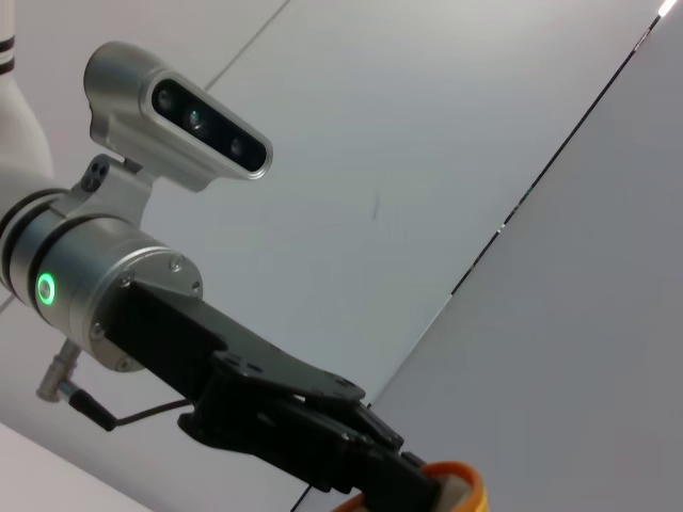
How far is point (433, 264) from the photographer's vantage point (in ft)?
2.828

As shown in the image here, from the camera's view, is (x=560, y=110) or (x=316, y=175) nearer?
(x=316, y=175)

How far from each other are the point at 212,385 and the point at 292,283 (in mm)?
554

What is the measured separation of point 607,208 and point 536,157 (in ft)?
0.490

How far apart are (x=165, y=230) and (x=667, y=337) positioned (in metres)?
0.518

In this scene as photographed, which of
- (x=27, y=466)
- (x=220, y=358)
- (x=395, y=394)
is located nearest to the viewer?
(x=220, y=358)

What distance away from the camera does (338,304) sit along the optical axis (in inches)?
31.73

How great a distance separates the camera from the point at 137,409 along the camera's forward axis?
2.332 feet

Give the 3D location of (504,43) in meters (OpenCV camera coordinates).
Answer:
(0.205, -0.282, 0.856)

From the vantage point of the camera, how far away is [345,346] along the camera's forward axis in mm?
821

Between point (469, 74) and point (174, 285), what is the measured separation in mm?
665

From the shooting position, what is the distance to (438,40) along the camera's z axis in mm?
809

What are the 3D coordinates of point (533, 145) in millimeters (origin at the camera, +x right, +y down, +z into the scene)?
(257, -156, 906)

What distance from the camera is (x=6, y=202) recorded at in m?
0.281

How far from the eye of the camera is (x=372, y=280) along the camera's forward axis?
2.700ft

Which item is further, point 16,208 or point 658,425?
point 658,425

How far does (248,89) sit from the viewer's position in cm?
70.6

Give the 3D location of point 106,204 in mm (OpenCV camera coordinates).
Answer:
(-103, -23, 277)

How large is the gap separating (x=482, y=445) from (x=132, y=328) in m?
0.530

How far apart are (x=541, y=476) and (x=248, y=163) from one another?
47.4 cm

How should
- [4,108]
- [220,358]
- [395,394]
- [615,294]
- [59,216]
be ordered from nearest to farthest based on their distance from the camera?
1. [220,358]
2. [59,216]
3. [4,108]
4. [615,294]
5. [395,394]

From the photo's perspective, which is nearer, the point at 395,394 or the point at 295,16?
the point at 295,16

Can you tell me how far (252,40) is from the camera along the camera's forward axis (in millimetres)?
698
